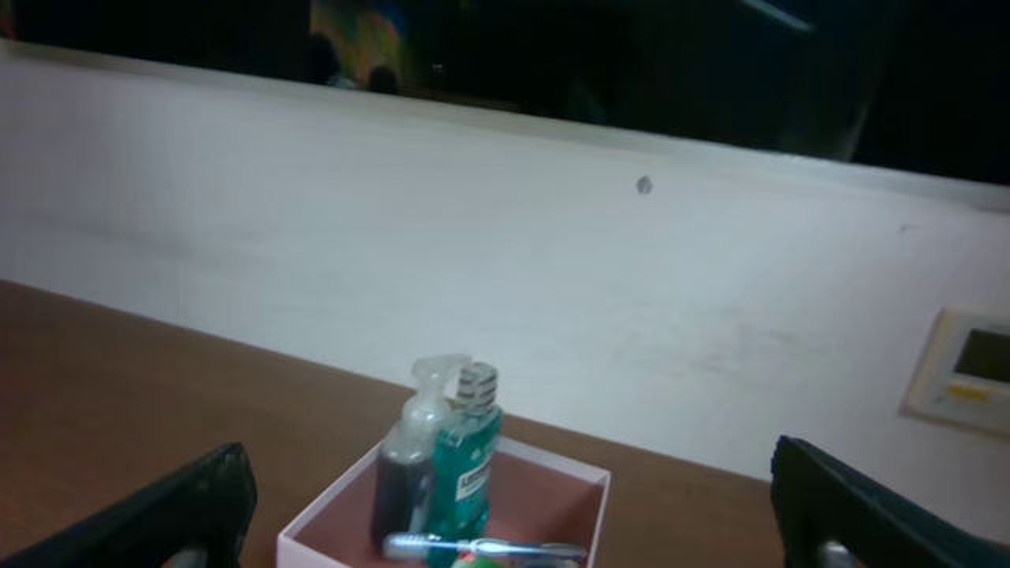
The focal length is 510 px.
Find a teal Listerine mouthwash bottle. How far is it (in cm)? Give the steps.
Position in the image: (471, 426)
Edge pixels: (436, 447), (491, 454)
Size in pixels = sqrt((491 - 436)^2 + (454 - 447)^2) = 55 px
Physical size: about 4.7 cm
Distance from the camera = focal length * physical size / size in pixels = 510 * 4.7 / 55 = 43.6 cm
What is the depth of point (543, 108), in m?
0.618
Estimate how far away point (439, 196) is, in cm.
66.6
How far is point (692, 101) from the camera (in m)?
0.578
